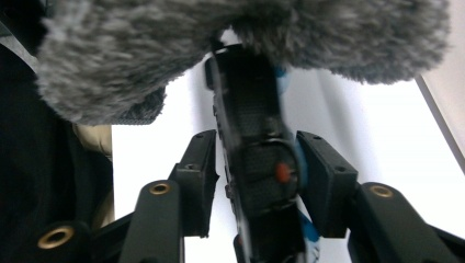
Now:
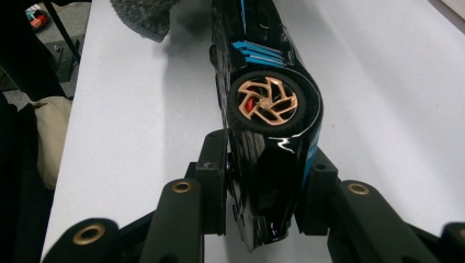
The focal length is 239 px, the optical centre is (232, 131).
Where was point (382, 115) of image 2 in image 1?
[323, 114]
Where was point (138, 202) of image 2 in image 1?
[165, 170]
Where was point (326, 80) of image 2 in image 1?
[290, 85]
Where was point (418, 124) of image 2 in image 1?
[345, 121]
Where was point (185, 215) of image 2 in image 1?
on the gripper
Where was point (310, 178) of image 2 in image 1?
on the gripper
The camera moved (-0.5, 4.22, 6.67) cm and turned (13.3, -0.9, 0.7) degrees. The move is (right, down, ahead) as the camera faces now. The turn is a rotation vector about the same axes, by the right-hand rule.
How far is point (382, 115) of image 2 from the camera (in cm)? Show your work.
Same point in image 1: (323, 114)
Lens distortion: small
Without the rotation = (323, 114) rotated by (-13.3, 0.9, -0.7) degrees = (328, 169)
Shift in x = 328 - 382 = -54 px
Pixels from centre = 328 - 232 = 96 px
Depth = (focal length * move right - pixels from centre * move ahead) / shift = (239 * (-0.5) - 96 * 6.67) / (-54) = (-119.5 - 640.32) / (-54) = -759.82 / (-54) = 14.1 cm
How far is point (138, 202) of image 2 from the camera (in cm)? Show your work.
Same point in image 1: (165, 170)
Lens distortion: small
Without the rotation = (165, 170) rotated by (-13.3, 0.9, -0.7) degrees = (165, 231)
Shift in y = 231 - 202 = 29 px
Pixels from centre = 231 - 131 = 100 px
Depth = (focal length * move down - pixels from centre * move ahead) / shift = (239 * 4.22 - 100 * 6.67) / 29 = (1008.58 - 667) / 29 = 341.58 / 29 = 11.8 cm
